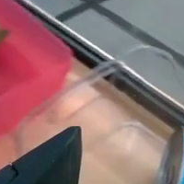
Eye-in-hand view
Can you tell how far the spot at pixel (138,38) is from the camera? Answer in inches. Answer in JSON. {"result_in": 72.1}
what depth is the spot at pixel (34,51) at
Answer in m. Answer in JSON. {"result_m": 0.400}
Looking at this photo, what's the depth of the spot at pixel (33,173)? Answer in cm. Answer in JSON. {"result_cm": 7.3}
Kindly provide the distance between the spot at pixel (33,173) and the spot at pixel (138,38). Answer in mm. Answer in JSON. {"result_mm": 1819}
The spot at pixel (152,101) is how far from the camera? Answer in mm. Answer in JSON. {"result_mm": 370}
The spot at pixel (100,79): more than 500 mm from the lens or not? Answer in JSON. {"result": false}
